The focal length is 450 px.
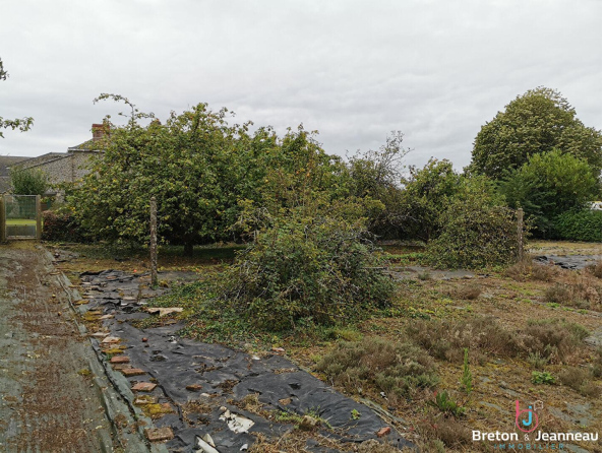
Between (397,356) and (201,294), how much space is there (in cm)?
395

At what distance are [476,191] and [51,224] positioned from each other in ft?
44.0

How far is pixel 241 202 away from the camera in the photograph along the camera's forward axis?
9118 mm

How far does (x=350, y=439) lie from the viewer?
3021 mm

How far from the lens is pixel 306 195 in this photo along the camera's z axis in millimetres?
10477

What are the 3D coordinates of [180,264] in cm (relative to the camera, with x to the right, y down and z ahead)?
(-311, 97, 1155)

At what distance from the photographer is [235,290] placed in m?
6.34

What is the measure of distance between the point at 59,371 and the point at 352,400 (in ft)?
9.00

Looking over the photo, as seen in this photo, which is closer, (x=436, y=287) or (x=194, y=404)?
(x=194, y=404)

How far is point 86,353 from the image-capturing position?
4.69 metres

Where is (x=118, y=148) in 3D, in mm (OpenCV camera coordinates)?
(-4656, -1967, 11442)

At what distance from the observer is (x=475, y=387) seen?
396 centimetres

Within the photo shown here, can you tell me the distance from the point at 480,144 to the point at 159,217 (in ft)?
82.3

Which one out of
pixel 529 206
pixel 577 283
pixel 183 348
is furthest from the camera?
pixel 529 206

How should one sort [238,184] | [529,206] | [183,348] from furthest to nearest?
[529,206] > [238,184] > [183,348]

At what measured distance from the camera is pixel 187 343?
16.5 feet

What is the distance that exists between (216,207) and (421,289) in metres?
5.29

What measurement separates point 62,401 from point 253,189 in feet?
27.2

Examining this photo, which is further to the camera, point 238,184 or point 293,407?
point 238,184

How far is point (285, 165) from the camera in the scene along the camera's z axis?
12.7 metres

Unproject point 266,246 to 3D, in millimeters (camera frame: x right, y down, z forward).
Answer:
(-486, 270, 6181)

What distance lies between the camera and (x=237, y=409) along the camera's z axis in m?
3.42
